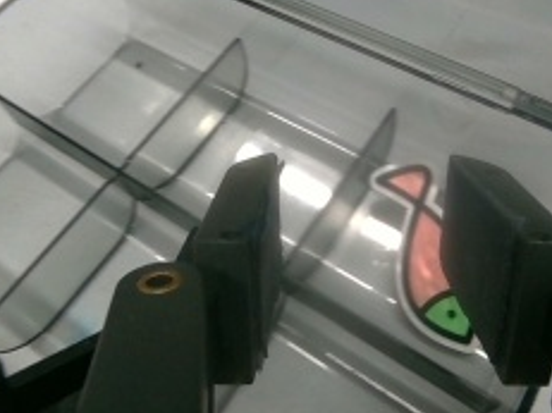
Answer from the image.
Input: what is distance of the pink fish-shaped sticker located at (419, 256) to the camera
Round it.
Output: Roughly 15cm.
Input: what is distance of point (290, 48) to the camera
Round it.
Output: Roughly 19cm.
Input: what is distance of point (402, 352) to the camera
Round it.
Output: Roughly 14cm.
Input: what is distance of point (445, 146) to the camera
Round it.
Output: Roughly 16cm.
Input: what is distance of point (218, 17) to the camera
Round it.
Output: Roughly 18cm.
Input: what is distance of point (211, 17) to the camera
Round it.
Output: Roughly 18cm.
